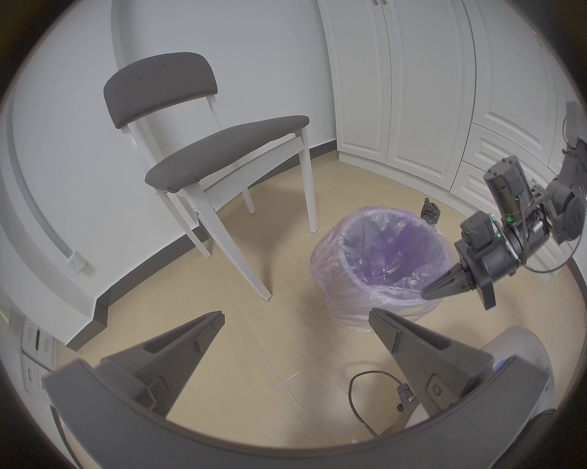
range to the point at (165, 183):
19.2 cm.
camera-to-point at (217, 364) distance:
36.5 cm.
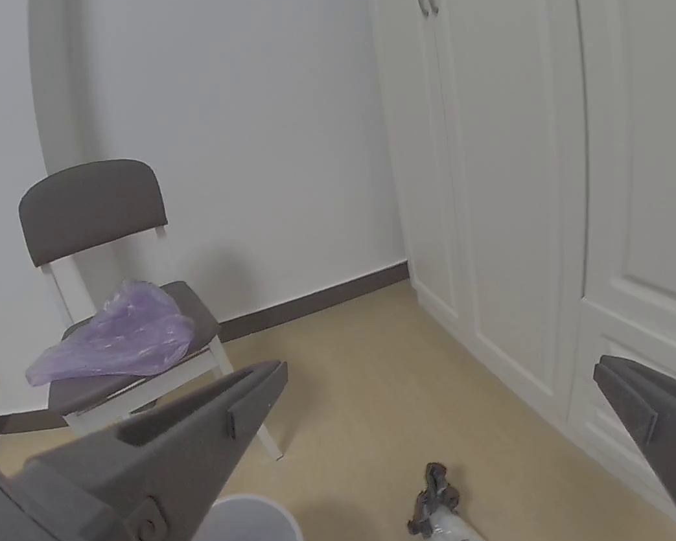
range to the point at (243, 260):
134.4 cm.
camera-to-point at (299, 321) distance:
147.5 cm.
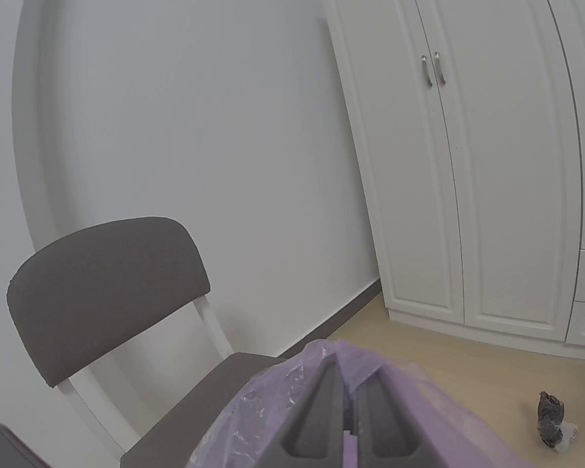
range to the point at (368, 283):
142.1 cm.
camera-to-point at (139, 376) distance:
74.3 cm.
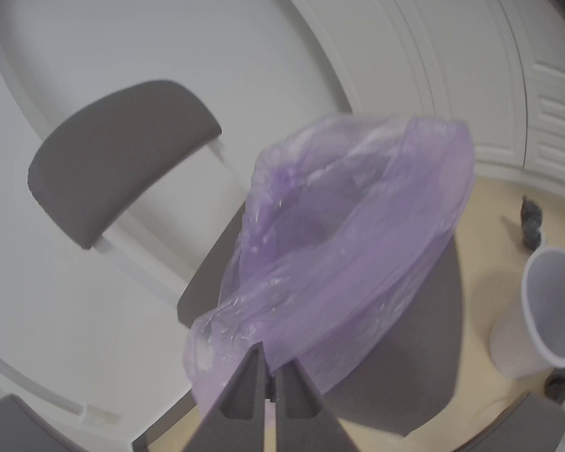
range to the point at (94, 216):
20.1 cm.
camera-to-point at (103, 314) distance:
31.4 cm.
